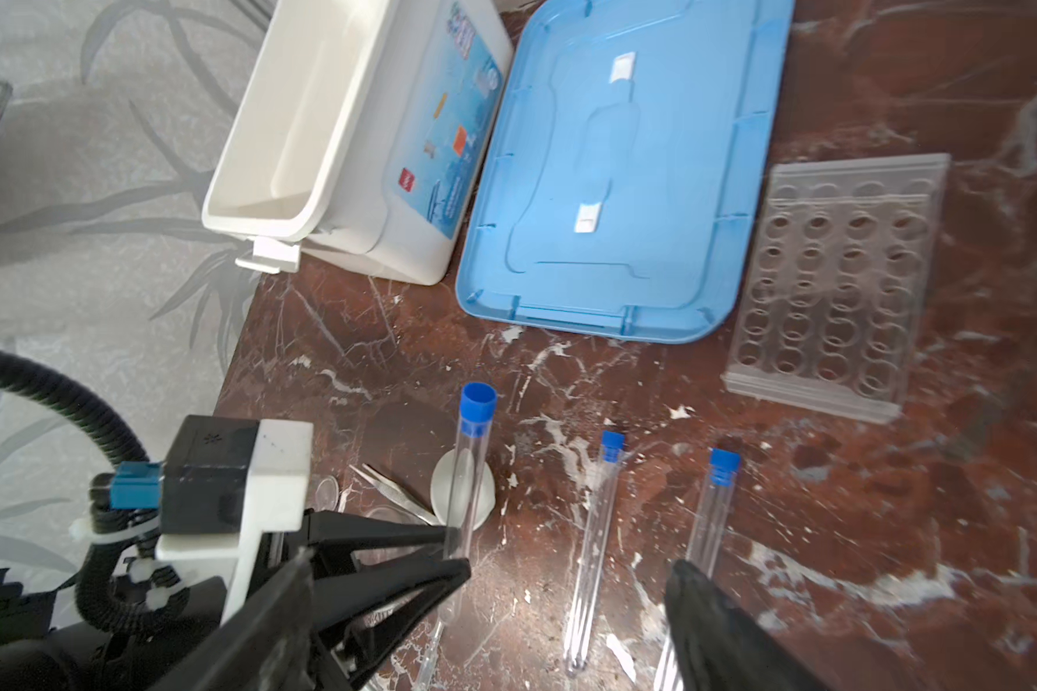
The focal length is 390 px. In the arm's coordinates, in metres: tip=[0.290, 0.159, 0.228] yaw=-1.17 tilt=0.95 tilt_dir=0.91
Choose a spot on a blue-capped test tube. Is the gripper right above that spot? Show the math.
Blue-capped test tube: pixel (714, 507)
Where the gripper would land: (663, 519)
Offset right in the picture ≈ 0.031 m
Offset up in the picture ≈ 0.007 m
Picture right, in the arm's axes = (cos(yaw), sin(yaw)) = (cos(-1.17), sin(-1.17)) = (0.390, -0.921)
Picture up, in the arm's axes = (-sin(yaw), cos(yaw)) = (0.921, 0.390)
Move = offset right * picture right + offset up * picture up = 0.031 * (0.390, -0.921) + 0.007 * (0.921, 0.390) = (0.019, -0.026) m
Goal = tip + move = (0.290, 0.159) + (0.019, -0.026) = (0.309, 0.133) m
Length of the move = sqrt(0.019^2 + (-0.026)^2) = 0.032 m
Lined up (within 0.02 m)? 0.032 >= 0.02, so no
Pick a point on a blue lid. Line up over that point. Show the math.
Blue lid: pixel (612, 216)
Where the gripper would land: (663, 519)
Offset right in the picture ≈ -0.007 m
Offset up in the picture ≈ 0.225 m
Picture right, in the arm's axes = (cos(yaw), sin(yaw)) = (cos(-1.17), sin(-1.17)) = (0.390, -0.921)
Picture up, in the arm's axes = (-sin(yaw), cos(yaw)) = (0.921, 0.390)
Move = offset right * picture right + offset up * picture up = -0.007 * (0.390, -0.921) + 0.225 * (0.921, 0.390) = (0.204, 0.094) m
Goal = tip + move = (0.290, 0.159) + (0.204, 0.094) = (0.494, 0.253) m
Length of the move = sqrt(0.204^2 + 0.094^2) = 0.225 m
Lined up already (within 0.02 m)? 0.225 >= 0.02, so no
